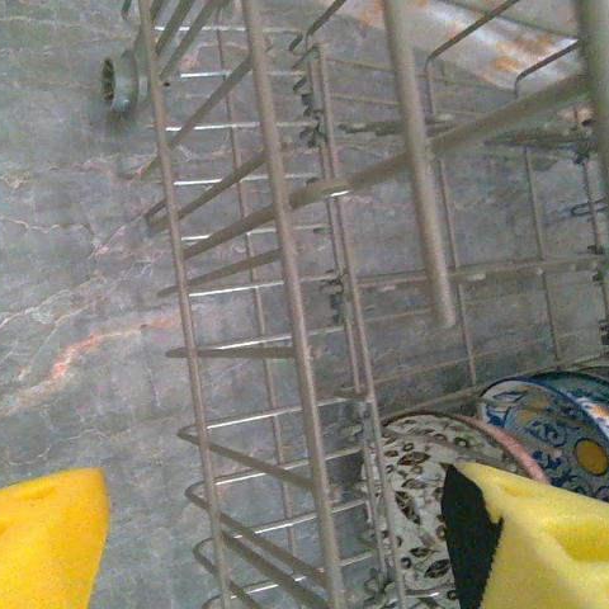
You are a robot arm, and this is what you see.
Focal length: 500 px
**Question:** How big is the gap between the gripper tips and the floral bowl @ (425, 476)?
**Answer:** 0.267 m

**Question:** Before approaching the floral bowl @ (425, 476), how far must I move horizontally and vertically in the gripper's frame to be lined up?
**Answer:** right: 0.101 m, then down: 0.172 m

